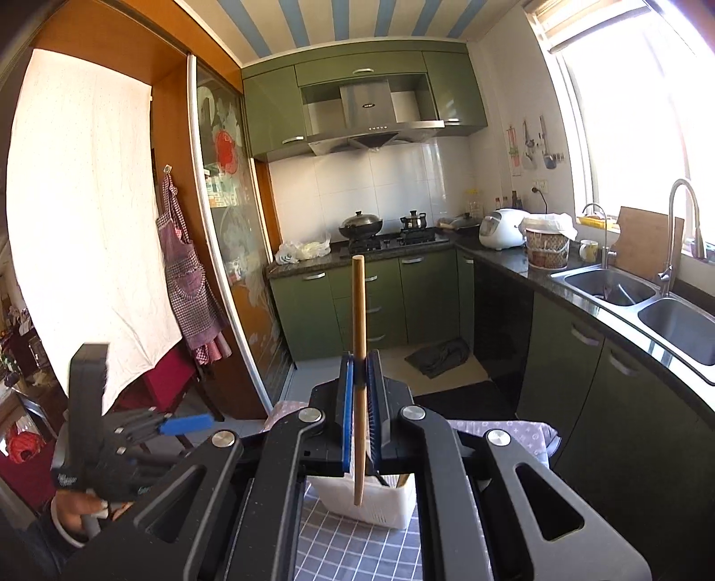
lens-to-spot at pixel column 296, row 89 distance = 1.5 metres.
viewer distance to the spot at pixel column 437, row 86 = 1.5 metres.
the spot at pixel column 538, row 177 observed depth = 1.3 metres.
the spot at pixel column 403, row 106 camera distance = 1.9 metres.
